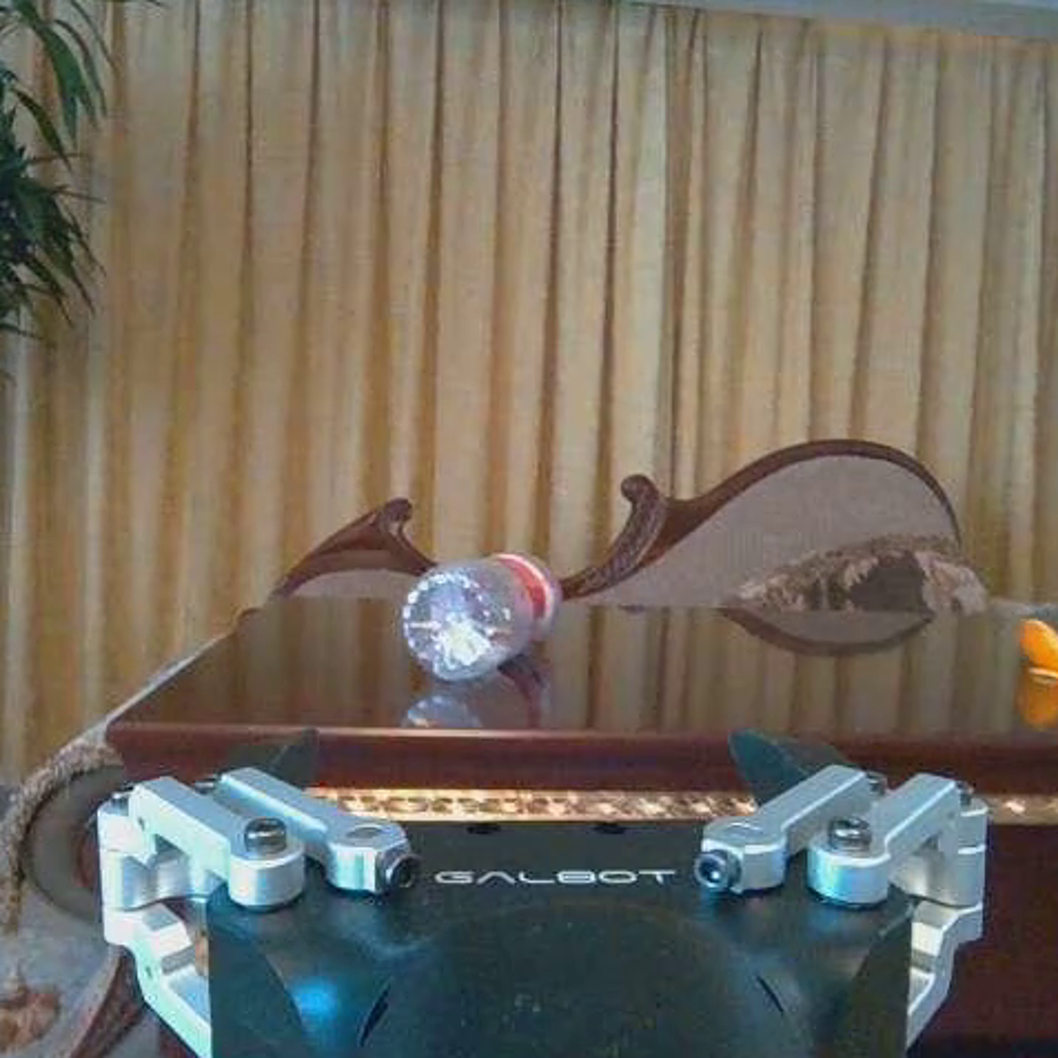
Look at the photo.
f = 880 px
To fit around the bottle, the fingers should spread 6.3 cm.
Seen from the camera, of the bottle and the orange scrap the further one is the orange scrap.
